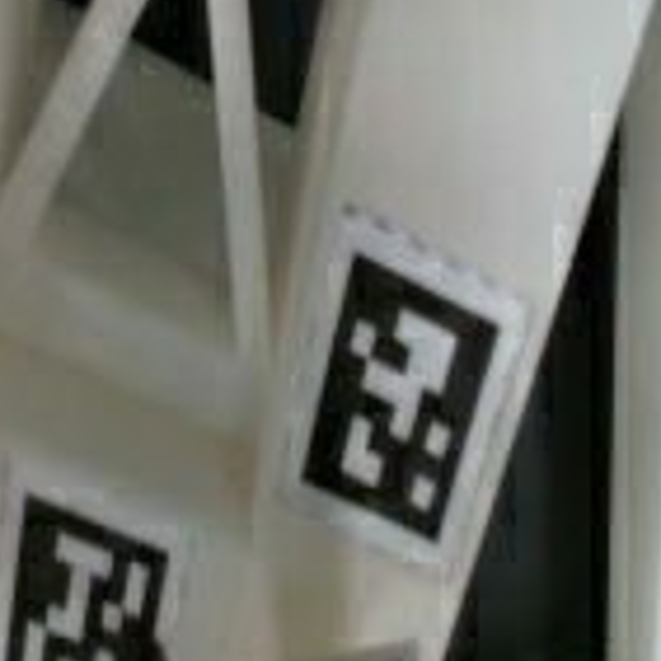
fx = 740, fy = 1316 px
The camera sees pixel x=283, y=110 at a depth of 18.7 centimetres.
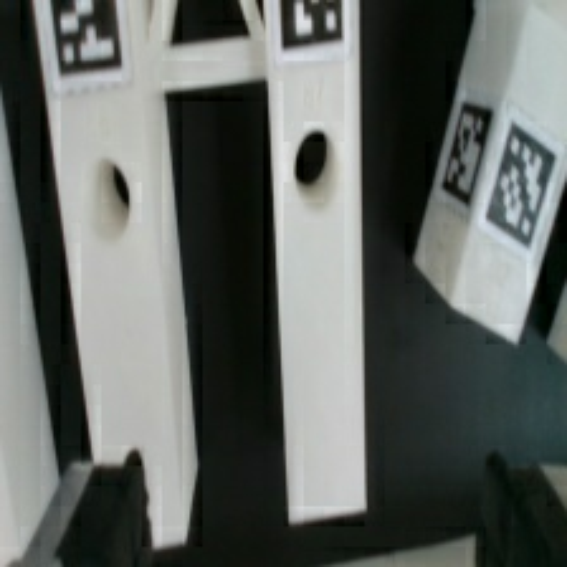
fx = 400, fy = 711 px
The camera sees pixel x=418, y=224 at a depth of 17.1 centimetres.
